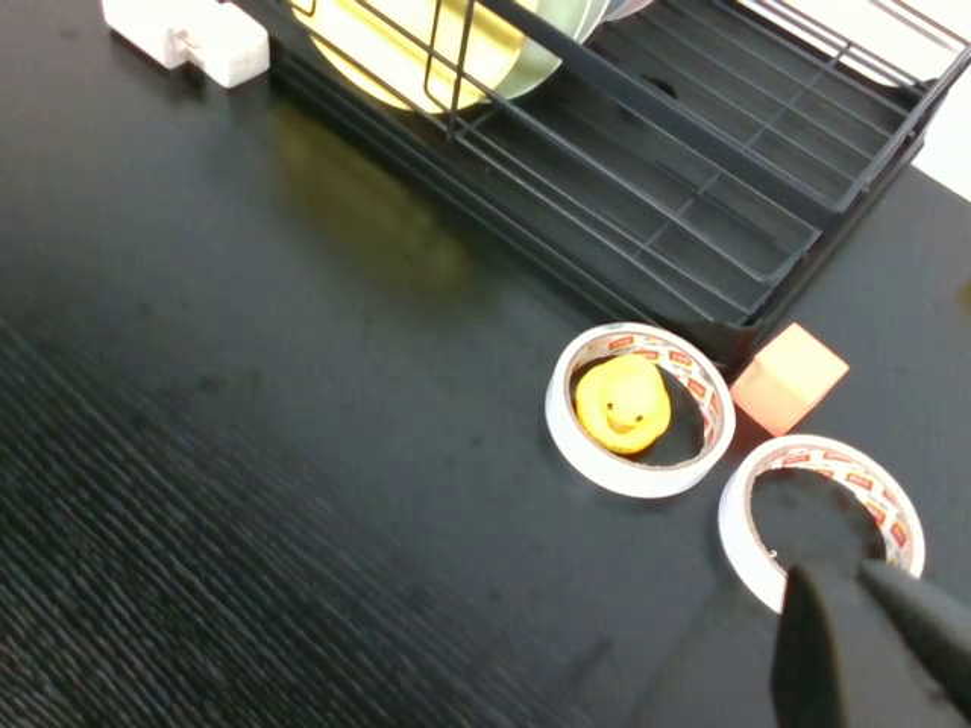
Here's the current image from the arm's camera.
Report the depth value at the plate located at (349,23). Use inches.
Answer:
20.6 inches
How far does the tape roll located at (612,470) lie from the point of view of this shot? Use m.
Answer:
0.437 meters
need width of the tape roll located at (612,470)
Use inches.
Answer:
3.6 inches
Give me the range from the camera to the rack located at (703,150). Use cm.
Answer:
40.6 centimeters
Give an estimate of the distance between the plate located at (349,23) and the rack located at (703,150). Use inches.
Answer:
9.1 inches
